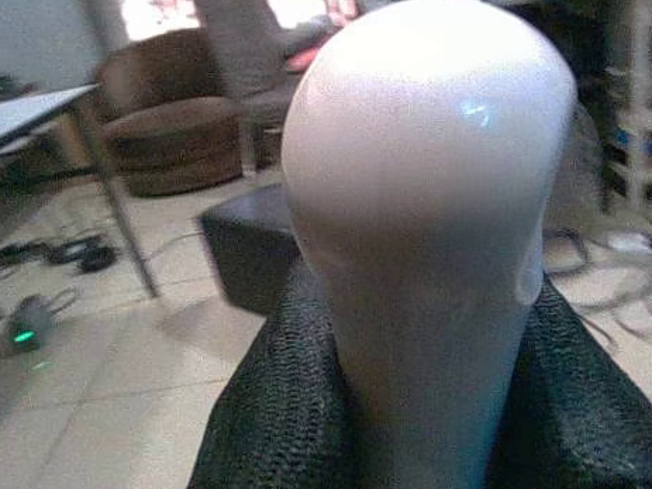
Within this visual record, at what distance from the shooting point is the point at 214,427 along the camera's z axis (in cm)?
6.5

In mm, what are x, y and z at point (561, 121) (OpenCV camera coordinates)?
(26, -13, 61)

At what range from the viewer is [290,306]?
0.070m

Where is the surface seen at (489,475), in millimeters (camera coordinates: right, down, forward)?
(20, 28, 70)

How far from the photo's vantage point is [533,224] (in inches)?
2.32

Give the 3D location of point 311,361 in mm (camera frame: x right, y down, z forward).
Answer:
(-1, 13, 64)

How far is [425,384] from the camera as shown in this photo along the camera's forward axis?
5.8 cm

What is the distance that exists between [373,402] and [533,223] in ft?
0.083

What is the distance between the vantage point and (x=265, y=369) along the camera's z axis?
0.064 meters

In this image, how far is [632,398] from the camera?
0.061 metres

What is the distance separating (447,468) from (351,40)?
0.049 metres

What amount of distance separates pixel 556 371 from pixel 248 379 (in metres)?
0.034

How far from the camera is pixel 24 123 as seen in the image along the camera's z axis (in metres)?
1.177

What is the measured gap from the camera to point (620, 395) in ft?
0.199

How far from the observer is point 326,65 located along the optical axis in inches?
2.49
